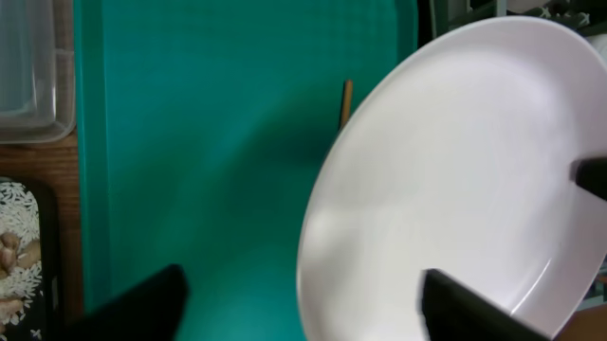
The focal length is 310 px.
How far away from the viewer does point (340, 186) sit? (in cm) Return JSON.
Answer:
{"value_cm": 11.8}
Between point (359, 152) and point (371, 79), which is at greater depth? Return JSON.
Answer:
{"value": "point (371, 79)"}
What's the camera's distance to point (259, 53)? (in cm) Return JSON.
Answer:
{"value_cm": 28.1}
